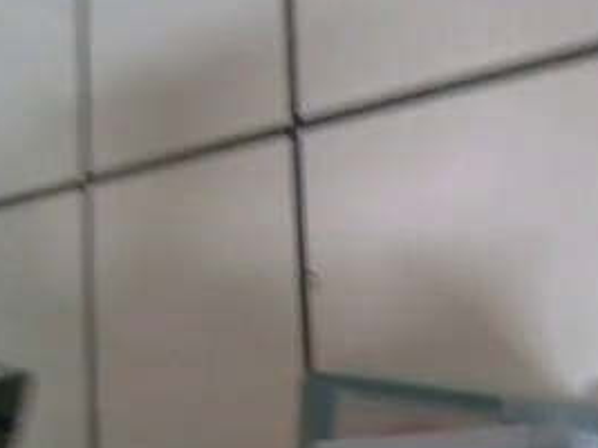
What's the distance to the spot at (283, 189) from the camera position, in millimeters? Digits only.
Answer:
257
What's the distance to the spot at (160, 413) from the camera position, in millimeters? Digits only.
Answer:
289
What's the distance to the spot at (321, 10) from the camera position, in millimeters? Digits only.
Answer:
251
